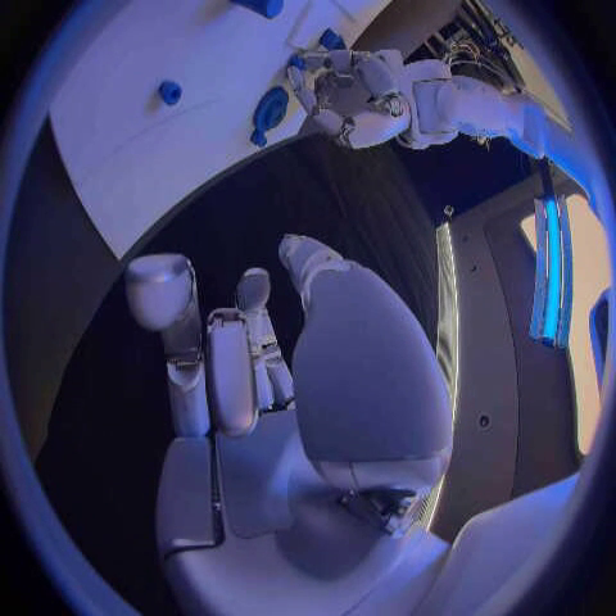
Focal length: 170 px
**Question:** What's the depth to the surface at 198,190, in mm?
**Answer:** 202 mm

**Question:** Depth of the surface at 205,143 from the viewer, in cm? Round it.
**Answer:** 14 cm

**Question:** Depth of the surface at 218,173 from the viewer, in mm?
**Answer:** 216 mm

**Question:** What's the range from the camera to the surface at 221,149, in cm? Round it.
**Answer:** 18 cm

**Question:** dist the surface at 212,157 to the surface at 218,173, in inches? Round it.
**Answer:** 2 in

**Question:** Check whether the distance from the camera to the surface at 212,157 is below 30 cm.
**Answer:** yes

